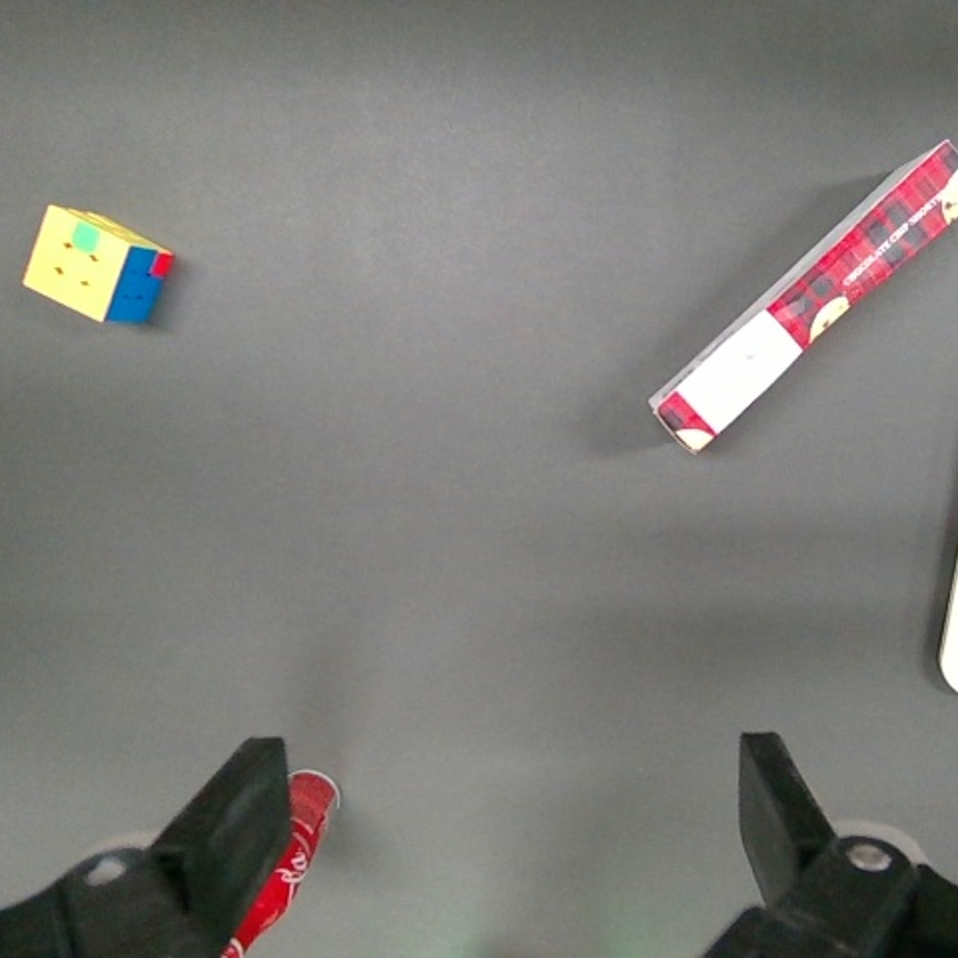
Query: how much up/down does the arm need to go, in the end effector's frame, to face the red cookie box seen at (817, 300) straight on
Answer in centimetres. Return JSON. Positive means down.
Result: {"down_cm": -11.4}
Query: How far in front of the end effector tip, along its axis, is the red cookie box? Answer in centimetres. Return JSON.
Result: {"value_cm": 32.5}
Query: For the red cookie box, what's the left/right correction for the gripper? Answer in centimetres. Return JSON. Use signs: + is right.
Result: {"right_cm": 16.7}
